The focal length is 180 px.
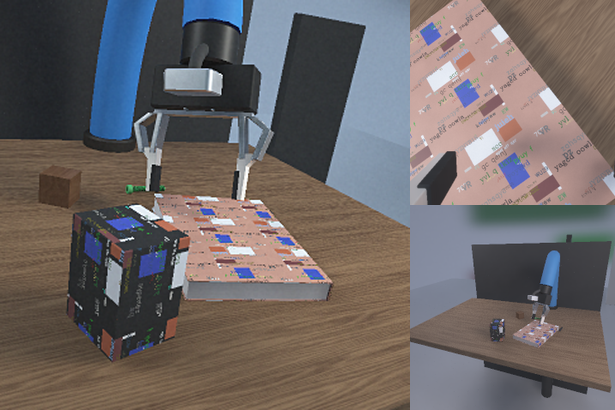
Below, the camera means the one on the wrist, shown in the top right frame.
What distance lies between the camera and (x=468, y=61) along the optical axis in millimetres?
153

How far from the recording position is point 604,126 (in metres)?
0.140

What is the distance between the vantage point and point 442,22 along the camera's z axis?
16.5 cm

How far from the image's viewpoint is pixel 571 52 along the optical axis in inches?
6.07

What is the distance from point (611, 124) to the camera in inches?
5.49

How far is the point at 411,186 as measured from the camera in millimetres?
82

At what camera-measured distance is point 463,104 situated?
0.148m
